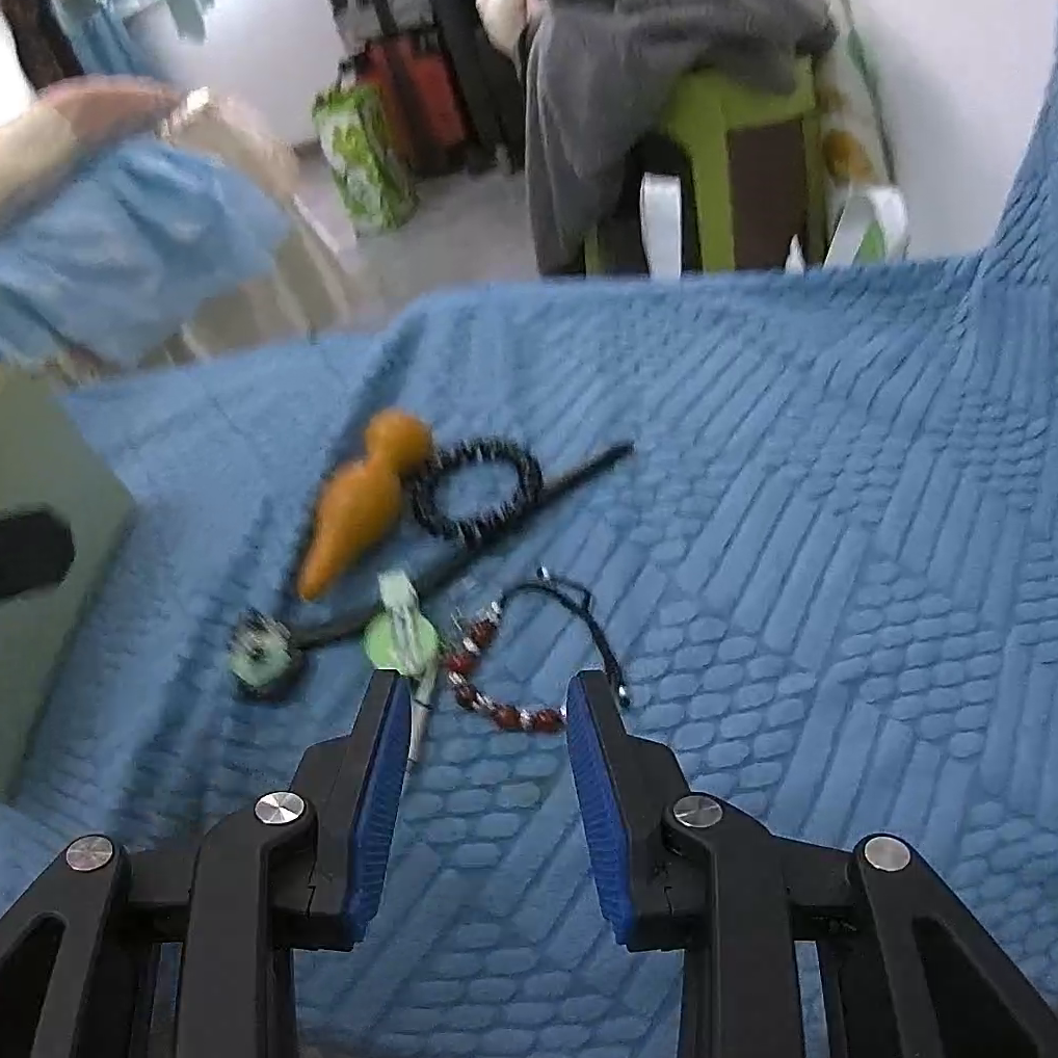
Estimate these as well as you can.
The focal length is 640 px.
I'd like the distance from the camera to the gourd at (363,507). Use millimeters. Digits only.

235

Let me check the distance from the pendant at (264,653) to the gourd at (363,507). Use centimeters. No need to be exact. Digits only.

6

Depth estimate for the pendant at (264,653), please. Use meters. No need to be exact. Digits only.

0.22

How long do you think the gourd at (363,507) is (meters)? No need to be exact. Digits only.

0.08

